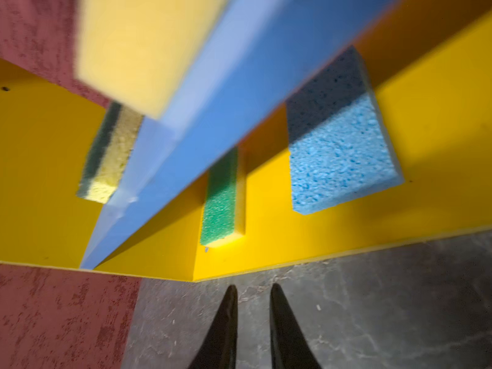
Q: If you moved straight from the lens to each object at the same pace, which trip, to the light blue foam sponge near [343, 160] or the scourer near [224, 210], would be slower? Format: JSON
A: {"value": "the scourer"}
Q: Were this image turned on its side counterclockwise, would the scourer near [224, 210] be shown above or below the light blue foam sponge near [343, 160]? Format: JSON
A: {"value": "below"}
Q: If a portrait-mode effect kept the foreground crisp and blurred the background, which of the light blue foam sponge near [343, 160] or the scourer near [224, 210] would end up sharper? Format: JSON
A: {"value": "the light blue foam sponge"}
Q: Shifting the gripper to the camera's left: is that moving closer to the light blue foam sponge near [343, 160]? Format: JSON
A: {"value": "no"}
